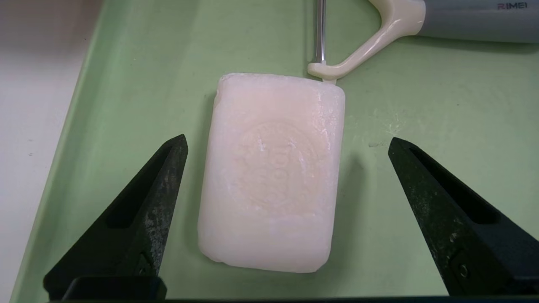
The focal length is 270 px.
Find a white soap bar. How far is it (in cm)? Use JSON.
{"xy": [272, 173], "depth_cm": 11.7}
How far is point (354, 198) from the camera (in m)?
0.14
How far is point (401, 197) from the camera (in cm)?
14.5
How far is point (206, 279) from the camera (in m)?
0.14
